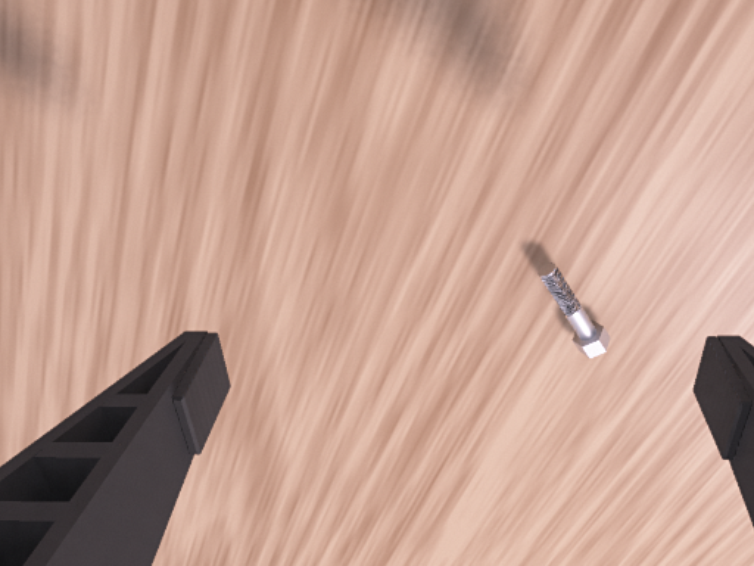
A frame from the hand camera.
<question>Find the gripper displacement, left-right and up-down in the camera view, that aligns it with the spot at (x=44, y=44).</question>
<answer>Move 4.0 inches to the left and 2.1 inches up.</answer>
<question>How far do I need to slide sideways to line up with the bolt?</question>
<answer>1.5 inches to the right to line up with the bolt.</answer>
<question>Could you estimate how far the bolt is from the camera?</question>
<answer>I'd estimate 7.4 inches.</answer>
